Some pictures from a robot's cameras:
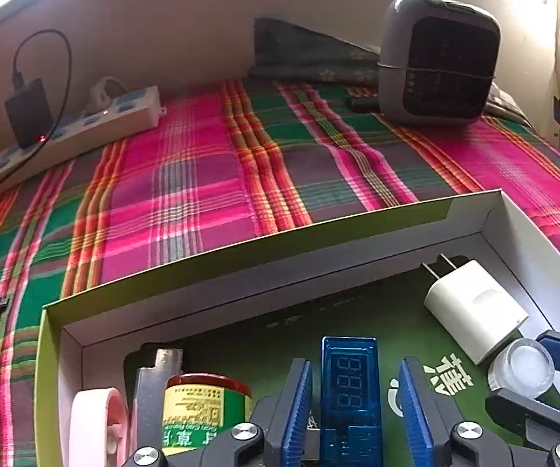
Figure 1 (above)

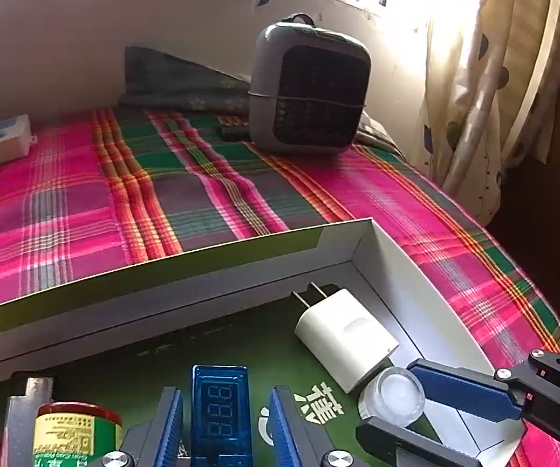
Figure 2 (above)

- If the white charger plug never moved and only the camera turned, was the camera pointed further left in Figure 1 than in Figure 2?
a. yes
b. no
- a. yes
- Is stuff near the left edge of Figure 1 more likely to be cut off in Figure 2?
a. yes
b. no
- a. yes
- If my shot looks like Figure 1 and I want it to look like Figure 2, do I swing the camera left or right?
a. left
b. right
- b. right
